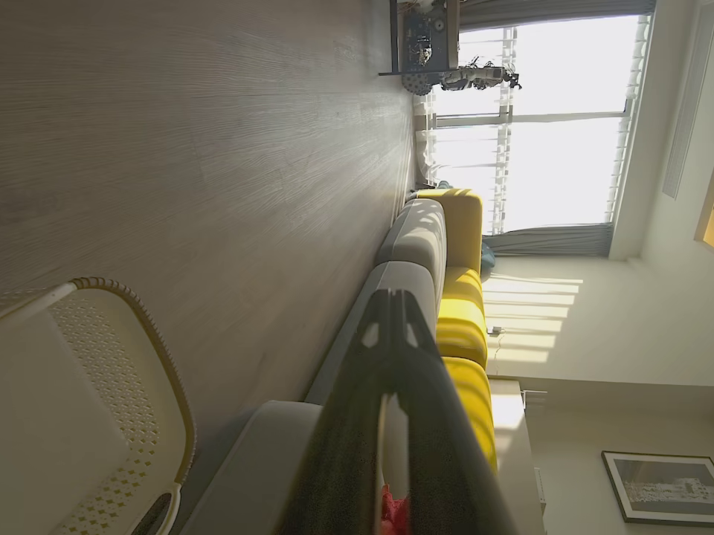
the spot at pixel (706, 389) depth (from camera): 211 centimetres
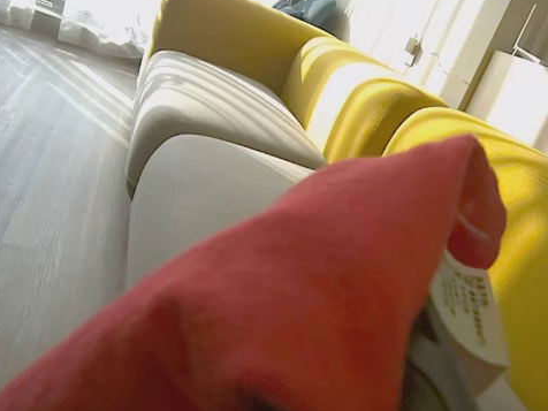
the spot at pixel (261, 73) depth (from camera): 270 centimetres
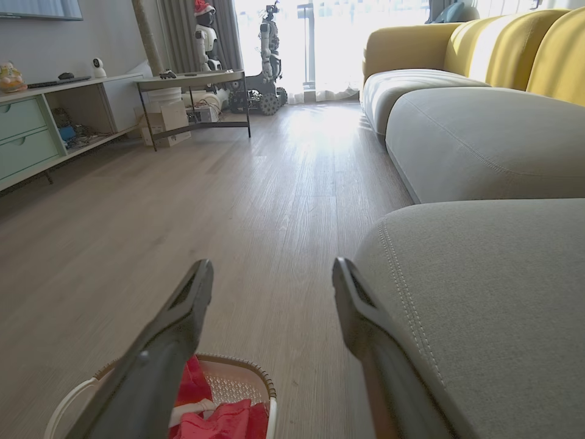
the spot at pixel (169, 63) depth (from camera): 335 centimetres
